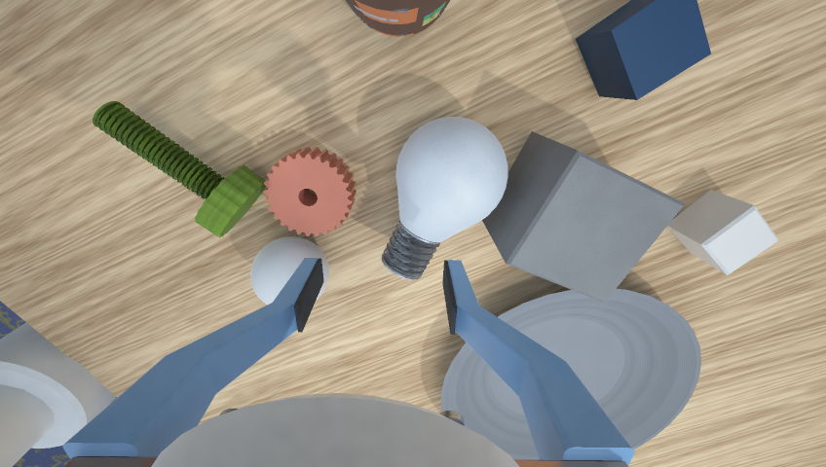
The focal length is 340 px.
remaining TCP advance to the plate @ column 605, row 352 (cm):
7.0
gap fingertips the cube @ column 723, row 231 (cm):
18.5
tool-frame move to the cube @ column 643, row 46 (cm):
right by 10.9, up by 8.4, forward by 4.1
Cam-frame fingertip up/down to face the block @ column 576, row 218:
up
